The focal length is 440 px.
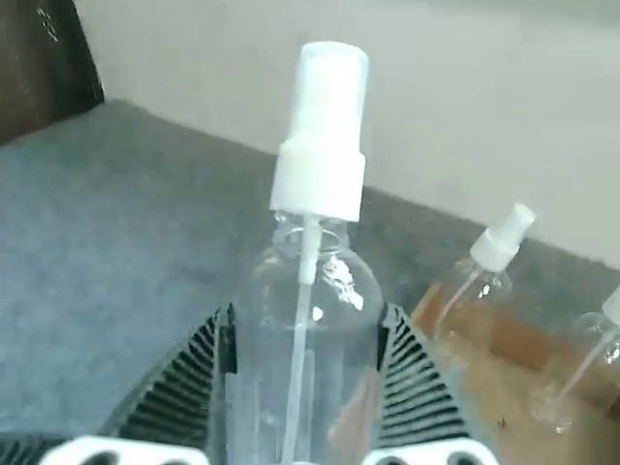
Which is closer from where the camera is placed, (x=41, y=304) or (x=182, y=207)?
(x=41, y=304)

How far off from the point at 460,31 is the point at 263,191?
25.3cm

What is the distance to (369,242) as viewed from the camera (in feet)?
1.408

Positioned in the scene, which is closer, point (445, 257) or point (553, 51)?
point (553, 51)

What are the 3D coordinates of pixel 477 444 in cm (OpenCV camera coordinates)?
(2.7, 3.7, 7.7)

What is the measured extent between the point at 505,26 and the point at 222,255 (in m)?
0.304

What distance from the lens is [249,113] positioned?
0.531 meters

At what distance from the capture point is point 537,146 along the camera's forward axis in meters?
0.375

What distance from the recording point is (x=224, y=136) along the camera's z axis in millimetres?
578

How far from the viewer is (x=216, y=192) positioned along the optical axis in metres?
0.488

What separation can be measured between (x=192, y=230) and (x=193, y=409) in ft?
1.206

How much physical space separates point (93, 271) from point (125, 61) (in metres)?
0.337

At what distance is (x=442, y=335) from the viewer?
32.7 cm

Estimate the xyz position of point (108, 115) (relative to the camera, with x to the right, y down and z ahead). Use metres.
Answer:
(-0.302, -0.167, 0.622)

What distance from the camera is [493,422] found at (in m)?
0.297

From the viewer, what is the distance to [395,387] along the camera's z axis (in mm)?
98

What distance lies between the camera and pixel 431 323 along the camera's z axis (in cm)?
32.6

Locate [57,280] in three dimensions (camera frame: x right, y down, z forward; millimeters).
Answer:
(-237, 42, 392)

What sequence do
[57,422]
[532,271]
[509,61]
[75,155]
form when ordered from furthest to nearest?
1. [75,155]
2. [532,271]
3. [509,61]
4. [57,422]

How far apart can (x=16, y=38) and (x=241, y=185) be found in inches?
14.04

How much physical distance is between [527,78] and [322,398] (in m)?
0.317

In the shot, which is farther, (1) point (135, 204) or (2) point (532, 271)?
(1) point (135, 204)

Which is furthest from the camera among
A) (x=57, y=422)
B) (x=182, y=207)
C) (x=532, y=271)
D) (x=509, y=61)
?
(x=182, y=207)
